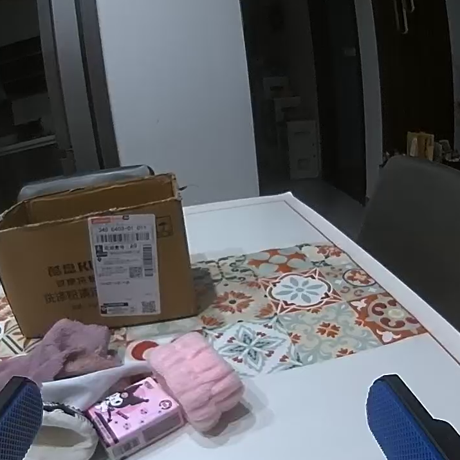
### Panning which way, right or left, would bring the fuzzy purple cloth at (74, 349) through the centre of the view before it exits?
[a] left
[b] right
[a] left

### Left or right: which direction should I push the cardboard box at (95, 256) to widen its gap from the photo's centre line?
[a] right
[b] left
[b] left

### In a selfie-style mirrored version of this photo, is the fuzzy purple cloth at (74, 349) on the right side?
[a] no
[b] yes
[b] yes

